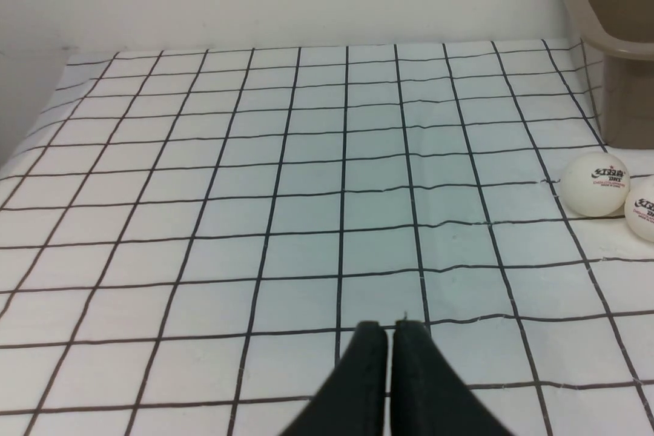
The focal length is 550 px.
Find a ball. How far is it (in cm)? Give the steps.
Location: (596, 176)
Edge pixels: (560, 184), (629, 184)
Apparent size = 629 - 560 = 69 px
Actual size ≈ 4.0 cm
Distance = focal length * actual size / apparent size = 550 * 4.0 / 69 = 31.9 cm
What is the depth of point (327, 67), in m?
0.514
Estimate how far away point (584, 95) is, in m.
0.456
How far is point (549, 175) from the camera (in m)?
0.377
